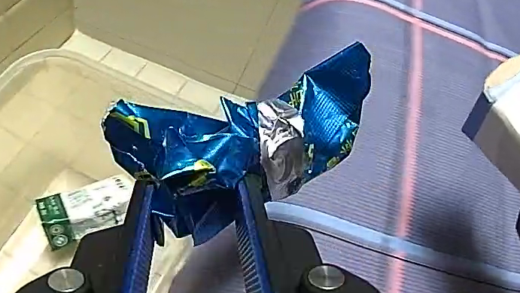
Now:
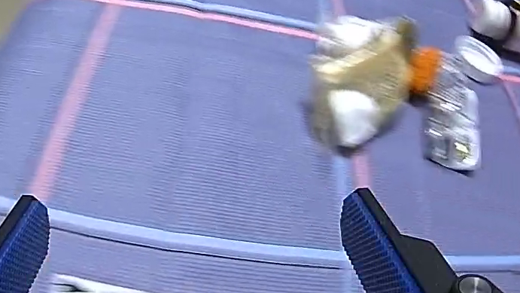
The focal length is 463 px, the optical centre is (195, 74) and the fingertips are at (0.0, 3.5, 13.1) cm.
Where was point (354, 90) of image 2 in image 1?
out of view
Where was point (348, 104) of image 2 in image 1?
out of view
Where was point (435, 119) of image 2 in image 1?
out of view
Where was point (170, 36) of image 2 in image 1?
[471, 70]
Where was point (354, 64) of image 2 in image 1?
out of view
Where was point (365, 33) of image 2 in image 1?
out of view
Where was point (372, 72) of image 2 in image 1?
out of view
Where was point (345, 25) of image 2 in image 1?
out of view
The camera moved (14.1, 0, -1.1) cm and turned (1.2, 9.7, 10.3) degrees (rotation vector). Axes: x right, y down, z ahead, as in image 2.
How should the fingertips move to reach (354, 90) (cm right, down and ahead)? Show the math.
In image 1: out of view, so can't triangulate
Depth by eye ≈ 23.5 cm
Right of the camera ≈ 8.5 cm
Down from the camera ≈ 0.8 cm
Offset = (right, down, depth) - fingertips = (8.5, 0.8, 23.5) - (0.0, 3.5, 13.1) = (8.5, -2.7, 10.4) cm
If I closed now, would that point be between the fingertips? no
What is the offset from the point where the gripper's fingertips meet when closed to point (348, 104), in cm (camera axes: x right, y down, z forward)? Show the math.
In image 1: out of view, so can't triangulate
Depth by eye ≈ 23.4 cm
Right of the camera ≈ 8.1 cm
Down from the camera ≈ 1.6 cm
Offset = (right, down, depth) - fingertips = (8.1, 1.6, 23.4) - (0.0, 3.5, 13.1) = (8.1, -1.9, 10.3) cm
If I closed now, would that point be between the fingertips? no
